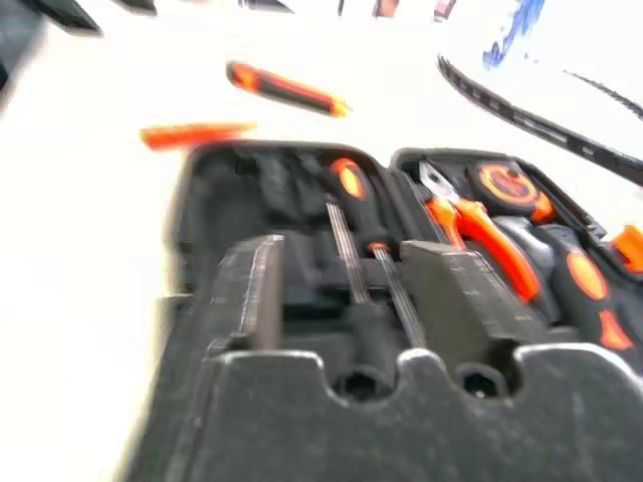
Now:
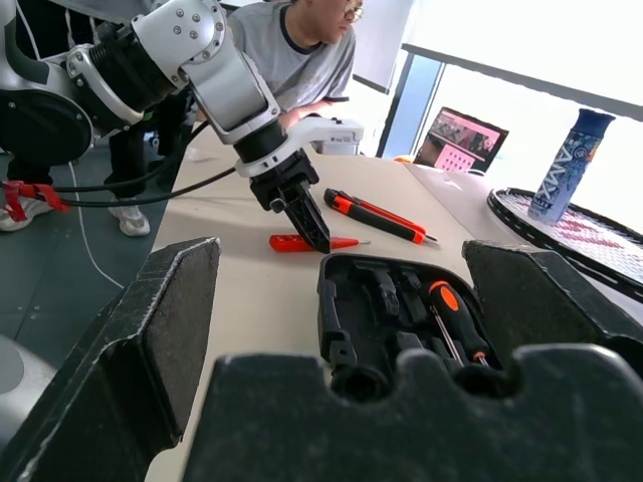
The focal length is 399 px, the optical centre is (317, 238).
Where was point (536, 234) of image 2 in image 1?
[482, 94]
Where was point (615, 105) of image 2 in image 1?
out of view
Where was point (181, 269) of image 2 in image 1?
on the gripper
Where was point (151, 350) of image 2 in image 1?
on the gripper
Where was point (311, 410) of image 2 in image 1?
on the gripper
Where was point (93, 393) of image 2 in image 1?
on the gripper
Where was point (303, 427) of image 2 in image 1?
on the gripper
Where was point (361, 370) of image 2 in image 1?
on the gripper
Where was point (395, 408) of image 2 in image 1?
on the gripper
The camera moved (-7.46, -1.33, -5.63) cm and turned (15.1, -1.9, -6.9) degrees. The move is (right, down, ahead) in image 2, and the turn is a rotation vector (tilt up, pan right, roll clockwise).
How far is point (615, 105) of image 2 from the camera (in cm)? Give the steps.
Match in image 1: out of view, so can't triangulate
Depth by eye ≈ 69.5 cm
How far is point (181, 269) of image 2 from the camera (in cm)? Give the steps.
Match in image 1: it moves with the camera, so can't triangulate
Depth by eye ≈ 7.4 cm
